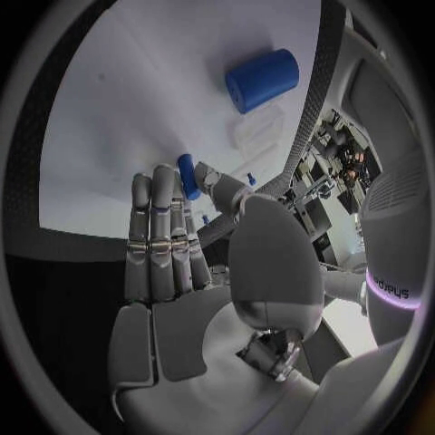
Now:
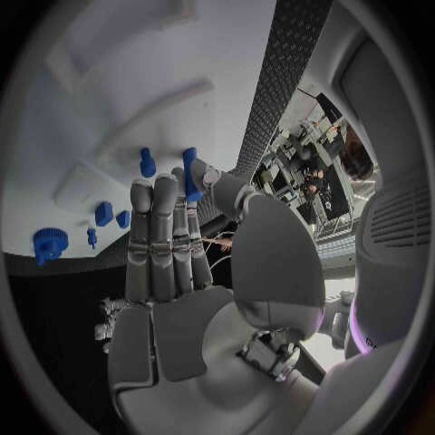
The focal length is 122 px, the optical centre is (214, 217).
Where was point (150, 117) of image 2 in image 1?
[254, 160]
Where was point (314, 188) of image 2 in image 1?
[353, 173]
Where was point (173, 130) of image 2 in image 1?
[260, 163]
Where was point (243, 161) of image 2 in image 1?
[287, 167]
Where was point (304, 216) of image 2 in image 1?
[345, 205]
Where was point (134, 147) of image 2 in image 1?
[245, 172]
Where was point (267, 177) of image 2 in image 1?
[305, 168]
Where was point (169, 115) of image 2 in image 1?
[261, 158]
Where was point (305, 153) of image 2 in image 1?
[340, 138]
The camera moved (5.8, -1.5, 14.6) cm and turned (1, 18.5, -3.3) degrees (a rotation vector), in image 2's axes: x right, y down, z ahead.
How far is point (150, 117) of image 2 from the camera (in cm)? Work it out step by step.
Same point in image 1: (254, 160)
Lens distortion: too large to triangulate
Estimated depth ≈ 7.5 cm
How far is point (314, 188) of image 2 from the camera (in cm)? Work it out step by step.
Same point in image 1: (353, 173)
Lens distortion: too large to triangulate
Estimated depth ≈ 202.5 cm
